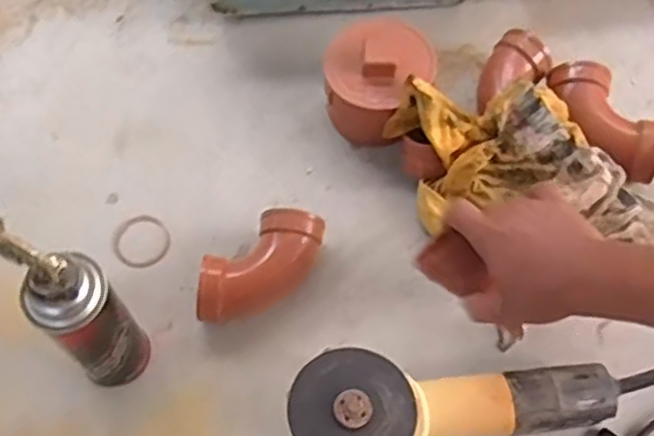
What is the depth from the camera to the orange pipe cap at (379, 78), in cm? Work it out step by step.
Opposite edges: (379, 17), (379, 145)
Physical span across the view ≈ 13.2 cm
Apparent span = 145 − 17 = 128 px
Focal length ≈ 710 px
Depth = focal length × physical span / apparent span = 710 × 13.2 / 128 = 73.2 cm
